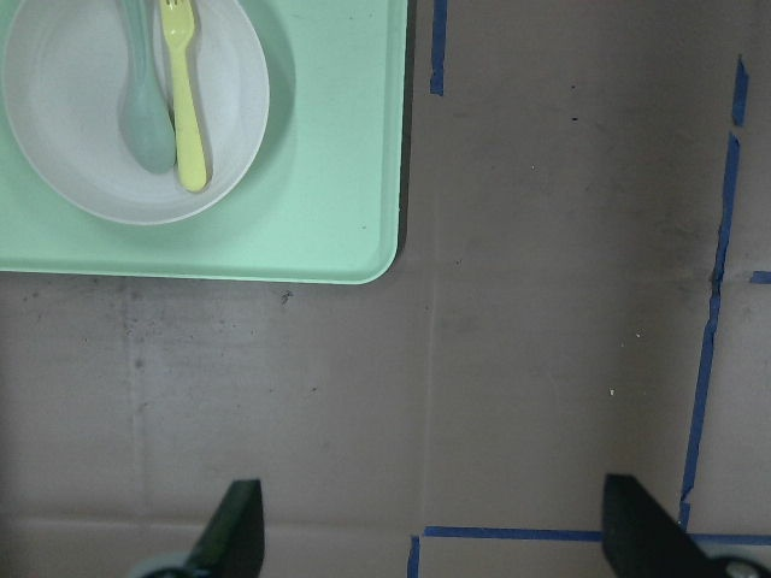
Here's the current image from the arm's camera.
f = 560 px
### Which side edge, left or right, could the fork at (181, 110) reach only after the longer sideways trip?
right

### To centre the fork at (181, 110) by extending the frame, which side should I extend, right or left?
left

